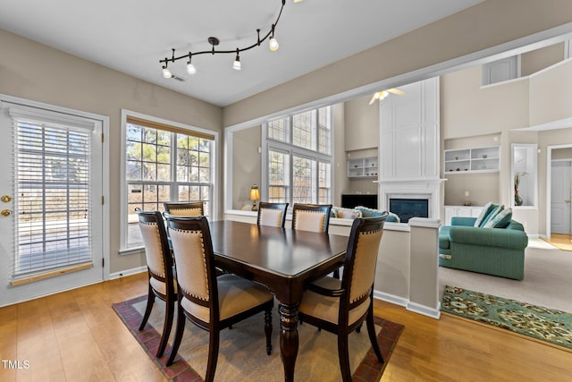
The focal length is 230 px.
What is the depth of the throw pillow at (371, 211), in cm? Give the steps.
Edges: (354, 209), (383, 215)
Physical size ≈ 41.1 cm
Size in pixels = sqrt((383 - 354)^2 + (215 - 209)^2) = 30 px
Distance from the camera = focal length * physical size / size in pixels = 230 * 41.1 / 30 = 315.1 cm
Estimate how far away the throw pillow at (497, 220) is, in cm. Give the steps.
Edges: (486, 228), (510, 208)
Physical size ≈ 44.8 cm
Size in pixels = sqrt((510 - 486)^2 + (228 - 208)^2) = 31 px
Distance from the camera = focal length * physical size / size in pixels = 230 * 44.8 / 31 = 332.4 cm
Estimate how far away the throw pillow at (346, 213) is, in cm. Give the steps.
Edges: (331, 212), (361, 215)
Physical size ≈ 41.3 cm
Size in pixels = sqrt((361 - 331)^2 + (215 - 212)^2) = 30 px
Distance from the camera = focal length * physical size / size in pixels = 230 * 41.3 / 30 = 316.6 cm
